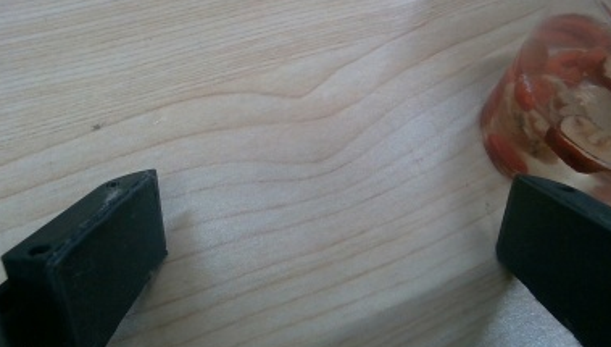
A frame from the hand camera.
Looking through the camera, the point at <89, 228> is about 6.1 centimetres away.
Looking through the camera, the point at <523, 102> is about 9.7 centimetres away.
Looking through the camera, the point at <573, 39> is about 9.6 centimetres away.
